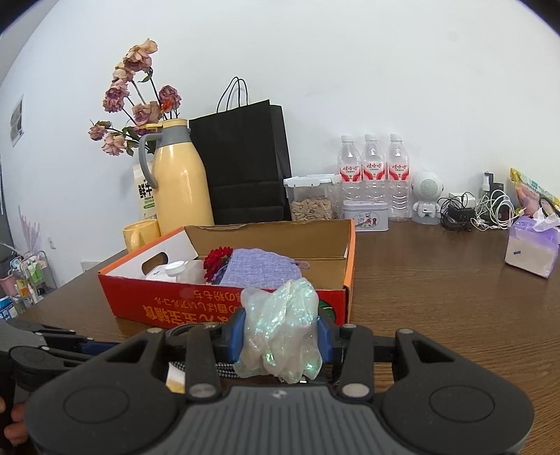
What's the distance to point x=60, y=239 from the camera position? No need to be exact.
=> 117 centimeters
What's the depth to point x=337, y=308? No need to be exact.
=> 21 centimeters
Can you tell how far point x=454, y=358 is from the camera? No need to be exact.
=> 6 centimeters
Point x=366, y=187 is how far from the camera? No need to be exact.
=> 61 centimeters
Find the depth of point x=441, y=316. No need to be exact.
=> 25 centimeters
